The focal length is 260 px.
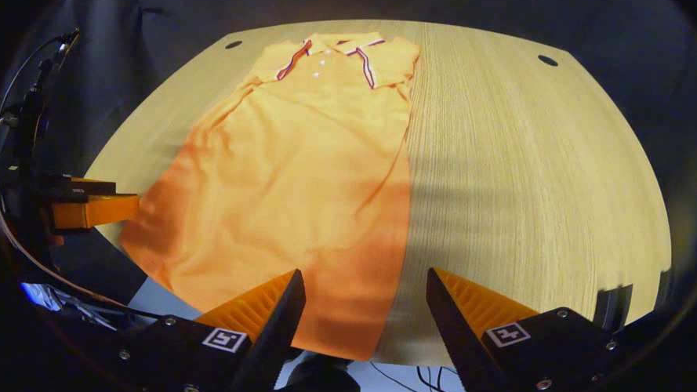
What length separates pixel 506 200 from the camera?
0.210 metres

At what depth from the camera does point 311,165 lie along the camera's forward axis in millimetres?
249

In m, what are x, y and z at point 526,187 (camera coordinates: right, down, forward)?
(0.183, -0.004, 0.213)

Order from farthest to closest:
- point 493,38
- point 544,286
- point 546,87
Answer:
point 493,38, point 546,87, point 544,286

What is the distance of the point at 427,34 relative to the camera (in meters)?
0.434

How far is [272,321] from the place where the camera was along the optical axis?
9.6cm

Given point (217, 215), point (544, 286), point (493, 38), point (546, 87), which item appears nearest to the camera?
point (544, 286)

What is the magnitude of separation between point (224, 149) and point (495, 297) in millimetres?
305

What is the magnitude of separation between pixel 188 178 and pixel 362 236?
21.2cm

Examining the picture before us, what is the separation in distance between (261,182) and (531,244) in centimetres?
27.0

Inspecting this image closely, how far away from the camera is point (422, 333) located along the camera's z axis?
161 millimetres

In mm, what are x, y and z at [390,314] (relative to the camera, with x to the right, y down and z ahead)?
(31, 105, 172)

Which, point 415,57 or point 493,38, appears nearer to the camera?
point 415,57

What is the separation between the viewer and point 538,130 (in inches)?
9.87

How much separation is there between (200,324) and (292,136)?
239 mm

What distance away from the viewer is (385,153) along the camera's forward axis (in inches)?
9.83

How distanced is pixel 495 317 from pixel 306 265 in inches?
5.85

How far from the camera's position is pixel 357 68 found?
0.359 meters

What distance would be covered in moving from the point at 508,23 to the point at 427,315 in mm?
730

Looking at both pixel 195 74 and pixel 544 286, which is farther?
pixel 195 74

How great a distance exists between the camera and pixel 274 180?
24.4 cm

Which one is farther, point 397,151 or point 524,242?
point 397,151

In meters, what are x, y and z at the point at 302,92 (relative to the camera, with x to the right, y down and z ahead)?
(-0.069, -0.168, 0.332)
